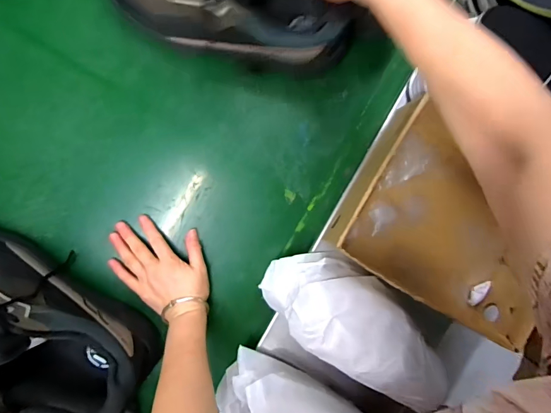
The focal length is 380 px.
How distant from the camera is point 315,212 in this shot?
0.558m

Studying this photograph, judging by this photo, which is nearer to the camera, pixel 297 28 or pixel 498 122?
pixel 498 122

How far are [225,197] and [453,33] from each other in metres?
0.341

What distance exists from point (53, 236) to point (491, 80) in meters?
0.532

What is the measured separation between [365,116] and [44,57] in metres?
0.439

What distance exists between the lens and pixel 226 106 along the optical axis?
20.46 inches

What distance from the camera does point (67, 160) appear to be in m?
0.509

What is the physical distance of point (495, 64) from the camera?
11.57 inches

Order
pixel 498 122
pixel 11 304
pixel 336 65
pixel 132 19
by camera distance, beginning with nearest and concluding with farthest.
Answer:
pixel 498 122 < pixel 11 304 < pixel 132 19 < pixel 336 65

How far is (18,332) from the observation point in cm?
38.7

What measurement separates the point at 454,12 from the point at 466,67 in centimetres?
5.3

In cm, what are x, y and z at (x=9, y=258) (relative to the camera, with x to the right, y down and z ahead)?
(-31.9, 6.2, 45.7)

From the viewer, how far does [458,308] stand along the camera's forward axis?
0.527 metres

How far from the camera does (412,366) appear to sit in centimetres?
44.3

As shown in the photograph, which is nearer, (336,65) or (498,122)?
(498,122)

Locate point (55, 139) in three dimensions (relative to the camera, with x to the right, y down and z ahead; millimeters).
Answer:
(-291, -89, 502)

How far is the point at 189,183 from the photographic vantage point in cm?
53.4

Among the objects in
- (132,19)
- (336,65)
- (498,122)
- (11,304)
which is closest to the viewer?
(498,122)

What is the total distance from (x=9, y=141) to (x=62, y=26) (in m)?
0.166

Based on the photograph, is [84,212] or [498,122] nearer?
[498,122]

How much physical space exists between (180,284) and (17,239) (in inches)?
8.47

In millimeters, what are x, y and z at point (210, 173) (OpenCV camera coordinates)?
(-92, -47, 535)

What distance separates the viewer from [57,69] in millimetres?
492
